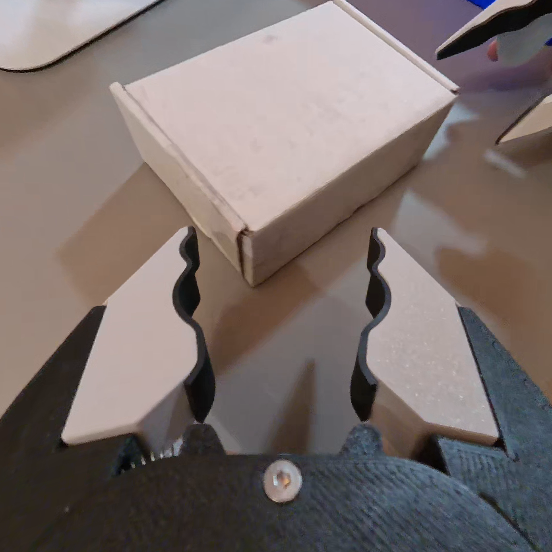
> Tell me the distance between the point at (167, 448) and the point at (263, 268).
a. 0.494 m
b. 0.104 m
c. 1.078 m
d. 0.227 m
b
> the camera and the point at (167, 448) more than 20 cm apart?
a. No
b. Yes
a
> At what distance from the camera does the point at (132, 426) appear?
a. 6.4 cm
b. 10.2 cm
a
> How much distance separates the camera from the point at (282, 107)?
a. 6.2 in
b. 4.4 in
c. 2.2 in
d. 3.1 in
a
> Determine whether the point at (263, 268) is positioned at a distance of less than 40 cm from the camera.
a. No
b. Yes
b
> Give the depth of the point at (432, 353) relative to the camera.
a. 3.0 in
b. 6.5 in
a
